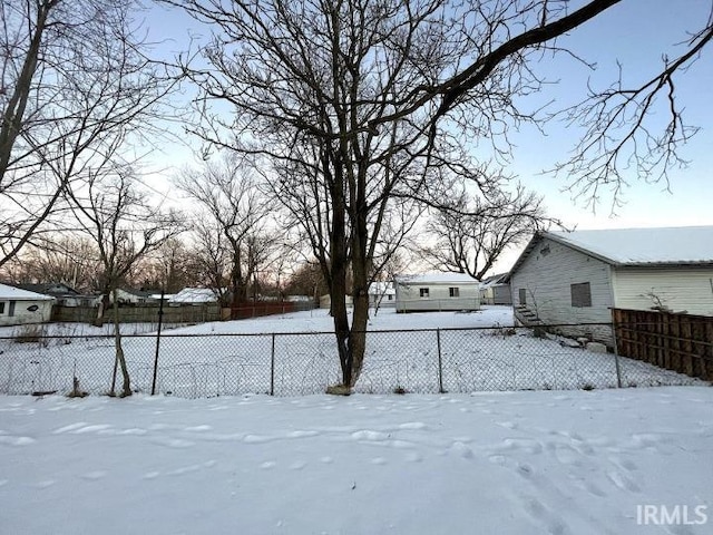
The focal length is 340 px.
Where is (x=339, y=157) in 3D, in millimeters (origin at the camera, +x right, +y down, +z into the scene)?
(-359, -2281, 7039)

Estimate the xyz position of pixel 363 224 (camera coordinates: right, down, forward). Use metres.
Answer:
(0.17, -0.99, 7.83)

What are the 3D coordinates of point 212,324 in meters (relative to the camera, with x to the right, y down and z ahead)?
(-9.97, 3.97, 23.41)

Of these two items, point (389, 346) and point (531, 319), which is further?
point (531, 319)

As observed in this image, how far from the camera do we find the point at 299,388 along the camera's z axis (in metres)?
6.27

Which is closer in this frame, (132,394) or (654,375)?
(132,394)

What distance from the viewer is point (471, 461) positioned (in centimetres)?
307

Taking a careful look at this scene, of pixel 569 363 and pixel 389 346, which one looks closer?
pixel 569 363

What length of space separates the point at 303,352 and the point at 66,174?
757cm

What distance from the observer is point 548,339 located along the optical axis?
13125 millimetres

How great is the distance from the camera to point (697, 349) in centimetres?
696

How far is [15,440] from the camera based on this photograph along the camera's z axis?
3705mm

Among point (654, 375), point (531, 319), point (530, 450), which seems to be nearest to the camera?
point (530, 450)

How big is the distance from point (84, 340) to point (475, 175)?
19210 mm

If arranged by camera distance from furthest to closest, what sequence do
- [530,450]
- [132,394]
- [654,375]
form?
1. [654,375]
2. [132,394]
3. [530,450]

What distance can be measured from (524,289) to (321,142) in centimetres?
1607

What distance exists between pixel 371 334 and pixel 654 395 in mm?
10209

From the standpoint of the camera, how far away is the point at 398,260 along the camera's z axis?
36906 mm

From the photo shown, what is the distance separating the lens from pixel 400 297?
33.2 metres

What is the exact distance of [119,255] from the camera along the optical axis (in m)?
7.39

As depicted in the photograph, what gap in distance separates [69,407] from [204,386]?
2.09 metres

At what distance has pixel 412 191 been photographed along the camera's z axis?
7824 mm

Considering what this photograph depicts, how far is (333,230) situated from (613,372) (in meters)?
7.01
